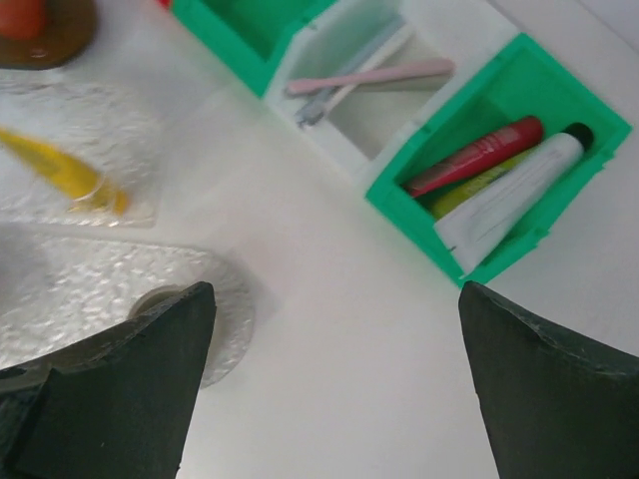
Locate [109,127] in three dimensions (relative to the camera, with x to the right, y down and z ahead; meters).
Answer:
(-0.188, -0.101, 0.393)

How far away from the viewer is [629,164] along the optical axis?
0.394 meters

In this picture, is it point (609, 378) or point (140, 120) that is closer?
point (609, 378)

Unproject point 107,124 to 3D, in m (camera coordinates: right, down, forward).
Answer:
(-0.190, -0.103, 0.394)

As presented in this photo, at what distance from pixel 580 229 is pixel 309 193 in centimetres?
25.0

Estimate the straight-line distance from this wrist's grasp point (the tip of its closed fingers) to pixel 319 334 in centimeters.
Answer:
21.8

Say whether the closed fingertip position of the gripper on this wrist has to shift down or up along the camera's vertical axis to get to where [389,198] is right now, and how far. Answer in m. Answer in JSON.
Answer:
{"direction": "up", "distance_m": 0.050}

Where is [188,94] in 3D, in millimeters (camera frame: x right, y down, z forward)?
(-120, -134, 402)

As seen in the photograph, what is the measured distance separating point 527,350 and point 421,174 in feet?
0.941

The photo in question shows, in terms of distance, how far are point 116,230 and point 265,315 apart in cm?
14.6

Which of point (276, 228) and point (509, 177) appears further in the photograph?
point (276, 228)

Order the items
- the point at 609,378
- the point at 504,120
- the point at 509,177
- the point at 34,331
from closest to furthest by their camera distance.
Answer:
the point at 609,378
the point at 509,177
the point at 34,331
the point at 504,120

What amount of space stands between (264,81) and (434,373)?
11.17 inches

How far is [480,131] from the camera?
0.392 metres

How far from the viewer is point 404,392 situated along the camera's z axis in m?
0.349

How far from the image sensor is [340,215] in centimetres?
38.0

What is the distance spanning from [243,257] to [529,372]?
0.300 meters

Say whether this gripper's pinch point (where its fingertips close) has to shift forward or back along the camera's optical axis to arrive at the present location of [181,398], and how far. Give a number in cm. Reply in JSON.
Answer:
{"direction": "back", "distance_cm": 3.3}

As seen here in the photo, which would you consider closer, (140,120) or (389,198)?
(389,198)

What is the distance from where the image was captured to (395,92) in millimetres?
399

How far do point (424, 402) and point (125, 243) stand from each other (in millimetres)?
282

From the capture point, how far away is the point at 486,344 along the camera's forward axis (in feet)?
0.388

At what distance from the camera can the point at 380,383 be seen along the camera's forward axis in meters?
0.350

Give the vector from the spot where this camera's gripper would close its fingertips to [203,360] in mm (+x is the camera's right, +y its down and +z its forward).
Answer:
(-43, 21, -12)

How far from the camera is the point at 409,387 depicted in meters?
0.350

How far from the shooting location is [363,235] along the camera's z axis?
37.7 centimetres

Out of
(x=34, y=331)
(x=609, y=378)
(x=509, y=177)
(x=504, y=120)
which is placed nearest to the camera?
(x=609, y=378)
